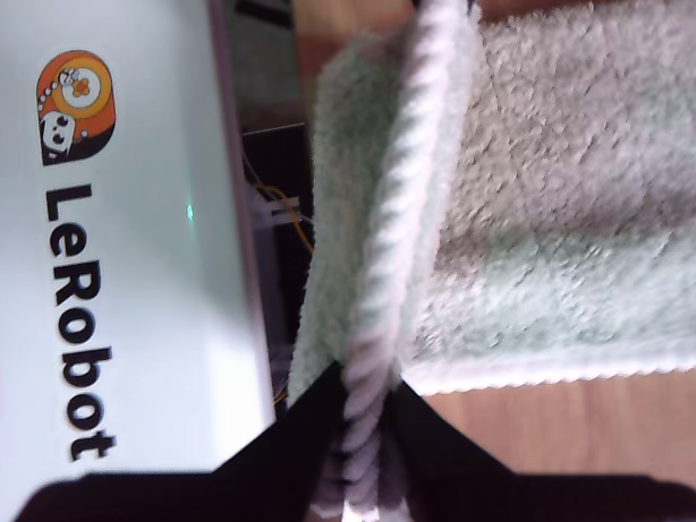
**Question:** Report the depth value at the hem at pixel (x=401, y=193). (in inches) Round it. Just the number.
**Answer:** 4

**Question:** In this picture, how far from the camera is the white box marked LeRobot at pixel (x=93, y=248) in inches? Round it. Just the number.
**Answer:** 8

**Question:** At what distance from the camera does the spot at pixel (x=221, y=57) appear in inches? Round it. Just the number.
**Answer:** 9

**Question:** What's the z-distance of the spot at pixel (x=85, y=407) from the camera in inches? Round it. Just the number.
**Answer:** 8

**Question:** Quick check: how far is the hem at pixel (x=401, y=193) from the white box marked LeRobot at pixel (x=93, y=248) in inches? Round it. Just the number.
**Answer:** 6

